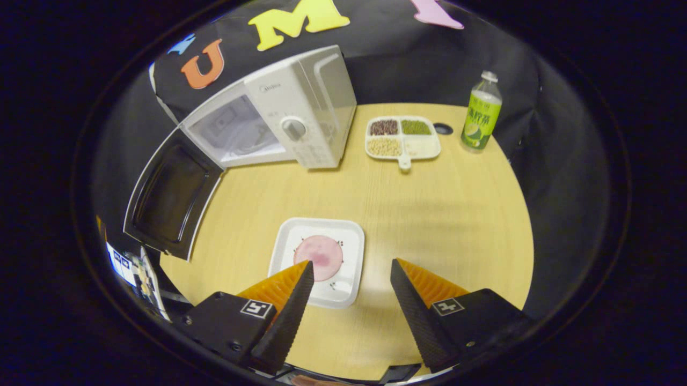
Need depth of the spot at x=384, y=303 from the camera.
A. 19.0 cm B. 34.5 cm C. 10.5 cm D. 5.8 cm
A. 19.0 cm
which of the spot at x=419, y=281 and the spot at x=285, y=197 does the camera see from farther away
A. the spot at x=419, y=281 B. the spot at x=285, y=197
B. the spot at x=285, y=197
I want the depth gap: how far behind the spot at x=247, y=82 is the spot at x=346, y=240?
A. 15.4 cm B. 7.4 cm C. 10.7 cm
C. 10.7 cm
